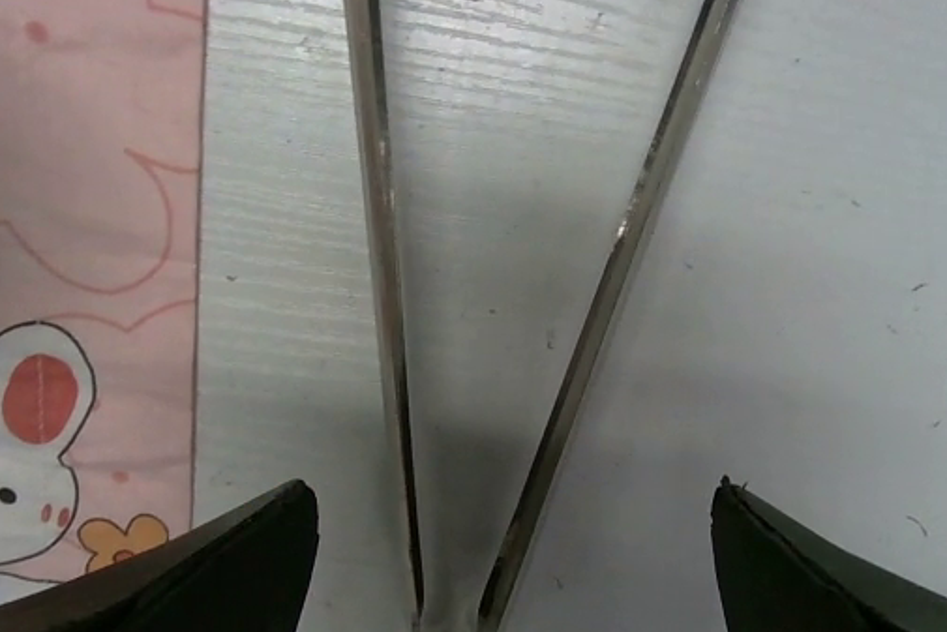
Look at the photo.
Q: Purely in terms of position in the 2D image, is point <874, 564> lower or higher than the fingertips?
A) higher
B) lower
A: B
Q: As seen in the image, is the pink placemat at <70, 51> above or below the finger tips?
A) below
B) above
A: B
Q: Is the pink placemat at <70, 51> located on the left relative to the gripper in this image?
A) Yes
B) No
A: A
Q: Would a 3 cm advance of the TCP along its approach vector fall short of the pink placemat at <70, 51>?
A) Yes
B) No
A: A
